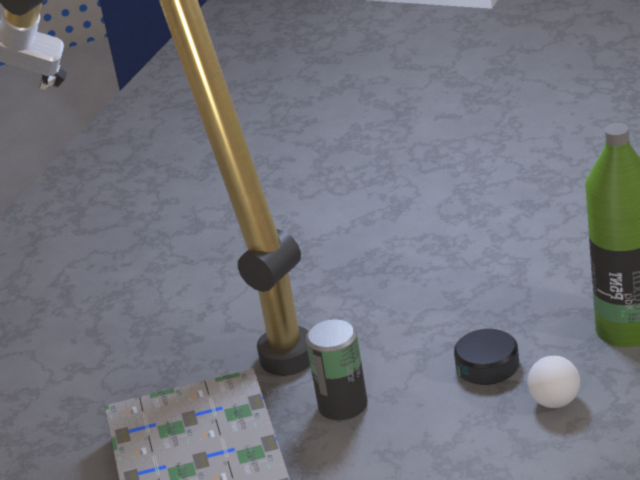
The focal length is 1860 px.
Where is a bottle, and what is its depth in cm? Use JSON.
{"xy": [615, 238], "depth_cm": 237.3}
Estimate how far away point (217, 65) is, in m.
2.321
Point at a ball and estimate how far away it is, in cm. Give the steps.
Location: (553, 381)
Endpoints: (528, 382), (579, 382)
Size in the image = 579 - 528 = 51 px
Physical size ~ 6.4 cm
Distance from the camera = focal length * physical size / size in the image = 1860 * 6.4 / 51 = 233.4 cm
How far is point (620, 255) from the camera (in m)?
2.385
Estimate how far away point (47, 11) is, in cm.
483.8
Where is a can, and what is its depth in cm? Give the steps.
Location: (337, 370)
Endpoints: (328, 320), (344, 420)
Size in the image = sqrt((344 - 328)**2 + (420 - 320)**2) = 101 px
Physical size ~ 13.3 cm
Distance from the camera = focal length * physical size / size in the image = 1860 * 13.3 / 101 = 244.9 cm
